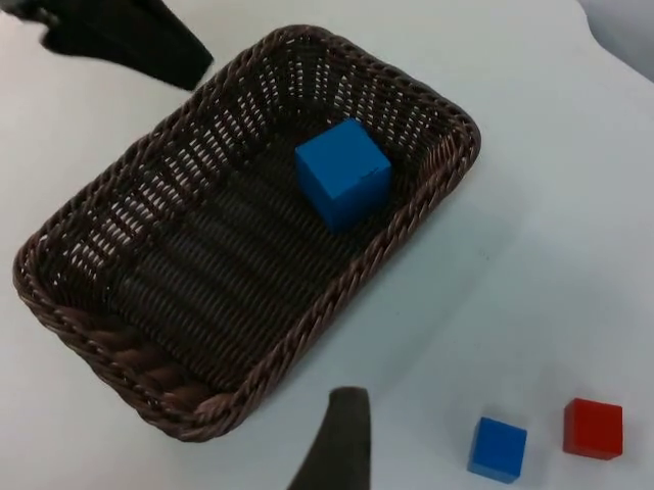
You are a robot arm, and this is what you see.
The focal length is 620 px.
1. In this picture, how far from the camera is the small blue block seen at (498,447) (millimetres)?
380 mm.
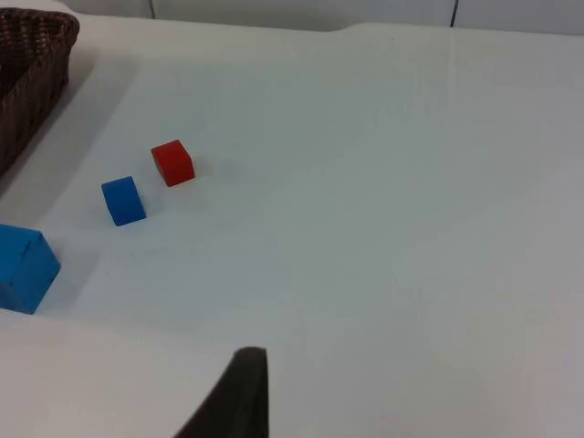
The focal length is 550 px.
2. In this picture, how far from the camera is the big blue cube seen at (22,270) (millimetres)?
430 mm.
